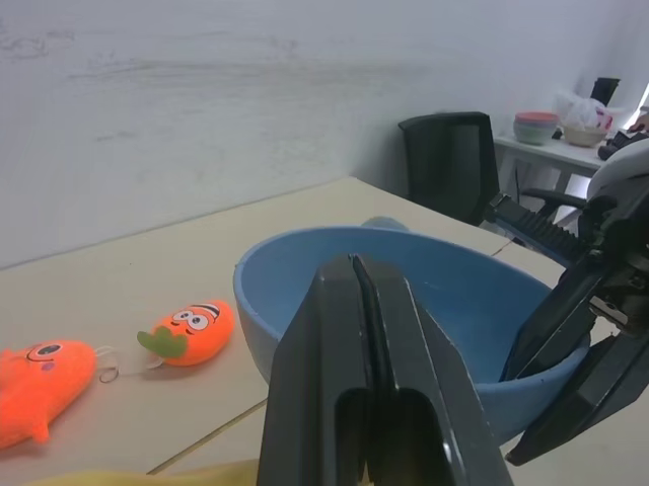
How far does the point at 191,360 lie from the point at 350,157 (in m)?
0.62

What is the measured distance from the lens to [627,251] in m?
0.16

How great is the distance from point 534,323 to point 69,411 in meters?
0.35

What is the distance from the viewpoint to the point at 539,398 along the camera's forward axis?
0.12m

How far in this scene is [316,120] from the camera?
0.79 metres

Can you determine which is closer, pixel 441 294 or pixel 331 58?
pixel 441 294

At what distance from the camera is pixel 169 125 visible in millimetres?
605

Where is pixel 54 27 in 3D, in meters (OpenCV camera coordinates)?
(-0.322, -0.260, 0.471)

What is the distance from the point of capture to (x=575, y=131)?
3.412ft

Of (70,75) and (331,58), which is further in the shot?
(331,58)

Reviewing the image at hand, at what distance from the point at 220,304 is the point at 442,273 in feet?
0.81

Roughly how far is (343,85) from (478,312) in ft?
2.18

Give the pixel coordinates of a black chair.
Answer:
[456,163]

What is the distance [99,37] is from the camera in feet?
1.65

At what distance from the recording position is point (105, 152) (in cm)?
56.4

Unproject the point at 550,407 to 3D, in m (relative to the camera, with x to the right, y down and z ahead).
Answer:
(0.073, 0.053, 0.128)

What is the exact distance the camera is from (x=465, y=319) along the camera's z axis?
0.24 m

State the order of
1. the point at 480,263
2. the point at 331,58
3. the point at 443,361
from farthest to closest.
the point at 331,58 → the point at 480,263 → the point at 443,361
